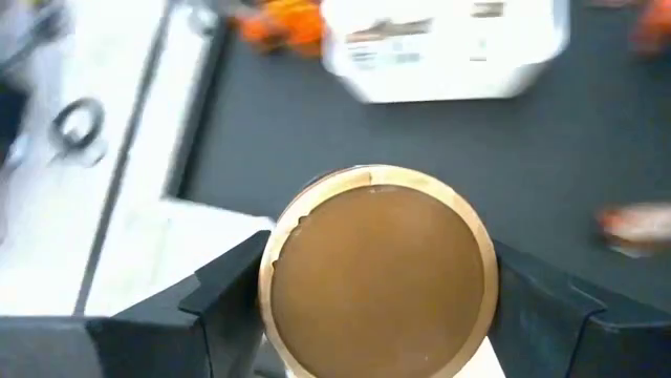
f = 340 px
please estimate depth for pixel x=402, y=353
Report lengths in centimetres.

Roughly 7.9 cm.

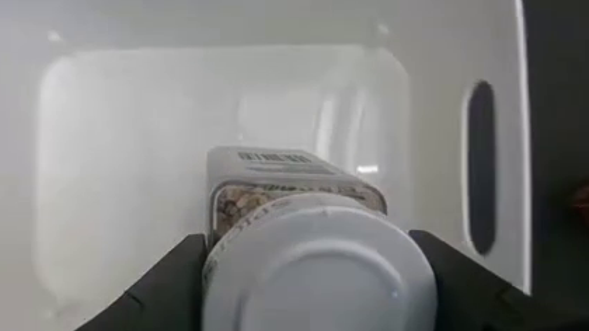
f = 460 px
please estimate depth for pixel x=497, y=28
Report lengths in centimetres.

Roughly 14.0 cm.

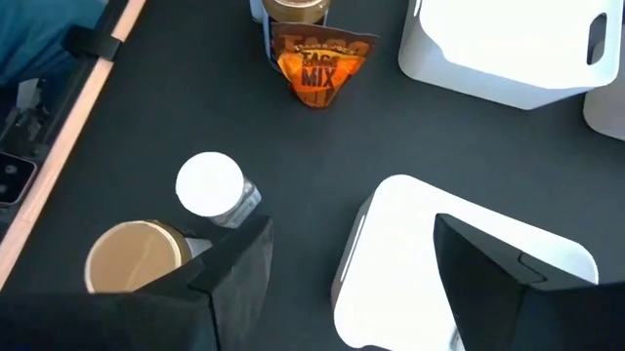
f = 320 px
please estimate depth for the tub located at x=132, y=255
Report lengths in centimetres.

Roughly 19.1 cm.

